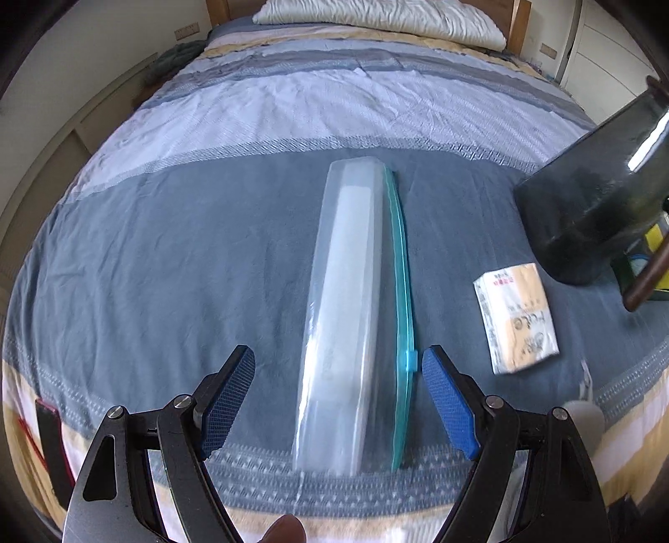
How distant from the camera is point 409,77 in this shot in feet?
1.239

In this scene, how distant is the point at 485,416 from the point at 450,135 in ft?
1.076

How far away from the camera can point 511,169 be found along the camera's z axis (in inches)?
9.71

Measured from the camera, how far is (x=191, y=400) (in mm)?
70

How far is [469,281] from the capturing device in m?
0.179

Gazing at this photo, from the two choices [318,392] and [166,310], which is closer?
[318,392]

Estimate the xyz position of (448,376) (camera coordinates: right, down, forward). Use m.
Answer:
(0.043, 0.035, 0.087)

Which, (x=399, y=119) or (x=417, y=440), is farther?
(x=399, y=119)

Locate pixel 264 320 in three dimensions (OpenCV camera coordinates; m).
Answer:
(-0.048, 0.026, 0.170)

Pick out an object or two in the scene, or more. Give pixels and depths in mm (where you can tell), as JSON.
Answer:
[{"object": "tissue pack", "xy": [517, 320], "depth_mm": 140}, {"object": "striped bedspread", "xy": [167, 259], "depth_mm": 195}, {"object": "dark container", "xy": [586, 201]}, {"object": "clear zip-lock bag", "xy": [347, 318]}]

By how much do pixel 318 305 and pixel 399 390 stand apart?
7.7 cm

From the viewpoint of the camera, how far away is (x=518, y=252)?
0.626 feet

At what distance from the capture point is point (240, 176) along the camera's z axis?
0.780 feet

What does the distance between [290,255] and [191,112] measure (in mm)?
391

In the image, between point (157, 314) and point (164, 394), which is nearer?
point (164, 394)

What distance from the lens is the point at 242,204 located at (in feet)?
0.717

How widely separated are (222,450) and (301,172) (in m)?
0.243

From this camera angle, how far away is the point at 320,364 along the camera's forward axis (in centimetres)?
15.6
